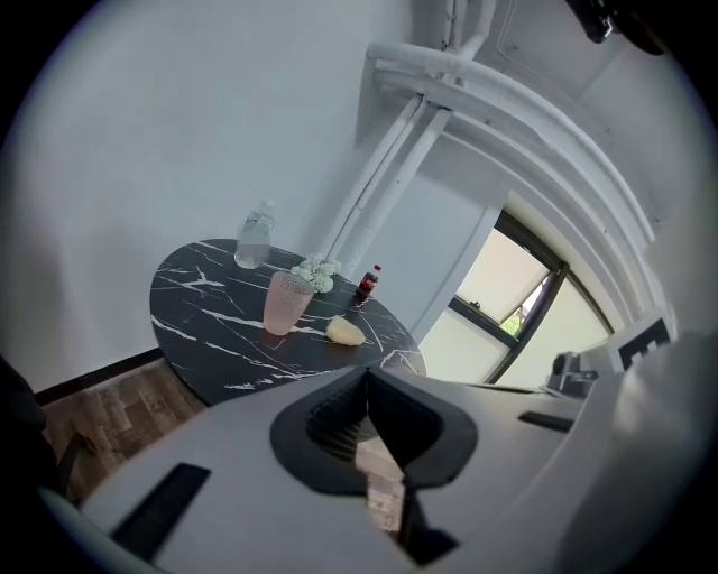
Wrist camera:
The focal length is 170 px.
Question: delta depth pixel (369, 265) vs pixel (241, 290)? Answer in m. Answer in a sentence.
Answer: Pixel (369, 265) sits 0.77 meters further back.

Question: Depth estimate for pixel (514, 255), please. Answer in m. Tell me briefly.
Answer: 1.24 meters, roughly.

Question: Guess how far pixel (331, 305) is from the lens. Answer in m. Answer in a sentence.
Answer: I'd say 0.52 meters.

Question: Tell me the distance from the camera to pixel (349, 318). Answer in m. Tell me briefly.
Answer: About 0.50 meters from the camera.

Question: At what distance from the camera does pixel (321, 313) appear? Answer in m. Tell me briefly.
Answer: 0.44 meters.

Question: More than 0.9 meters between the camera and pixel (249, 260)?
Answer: No.

